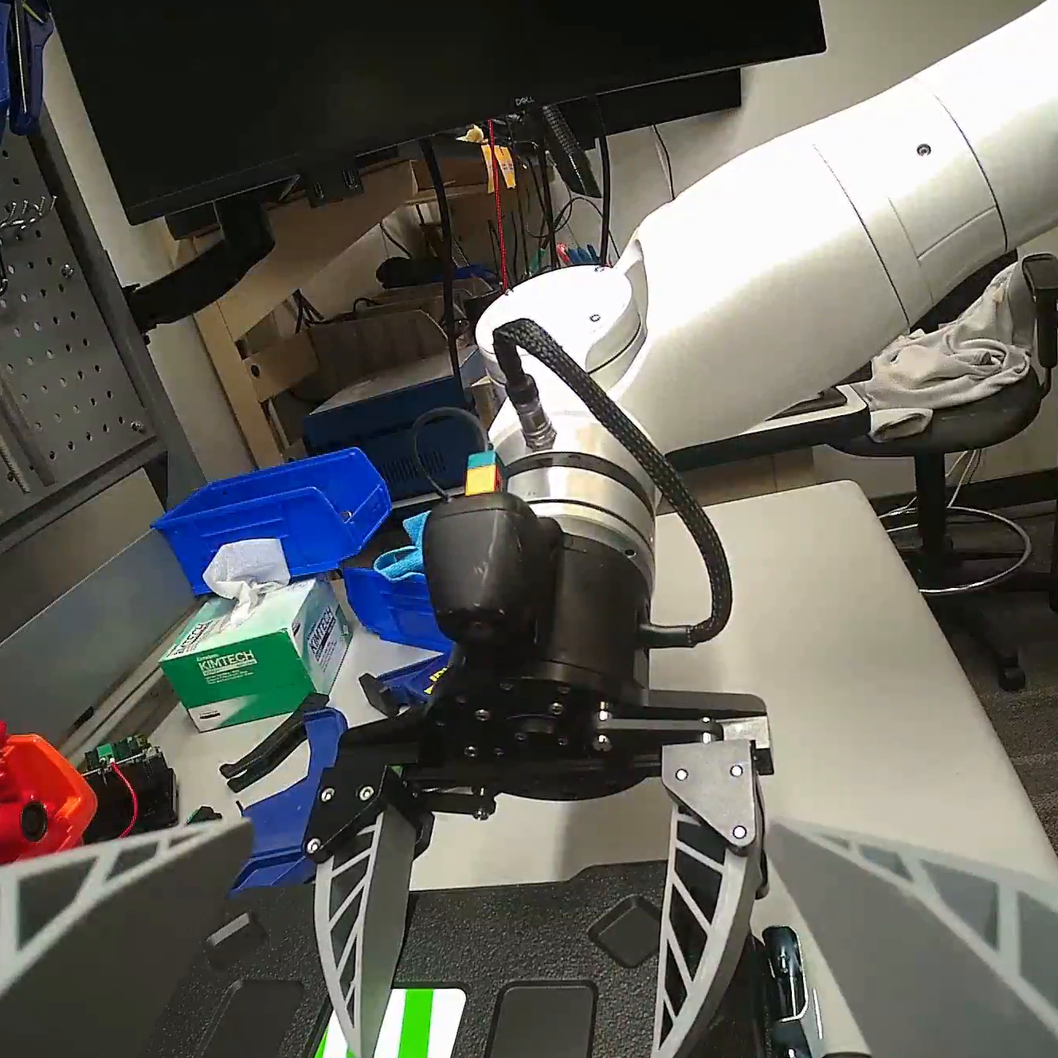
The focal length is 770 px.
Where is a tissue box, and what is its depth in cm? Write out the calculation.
Pixel: (233, 671)
Edges: (162, 674), (351, 633)
Apparent size = √((351 - 162)² + (674 - 633)²) = 193 px
Physical size ≈ 16.3 cm
Depth = focal length × physical size / apparent size = 770 × 16.3 / 193 = 65.0 cm
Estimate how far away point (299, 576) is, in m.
0.677
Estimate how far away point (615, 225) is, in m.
2.148
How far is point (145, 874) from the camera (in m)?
0.086
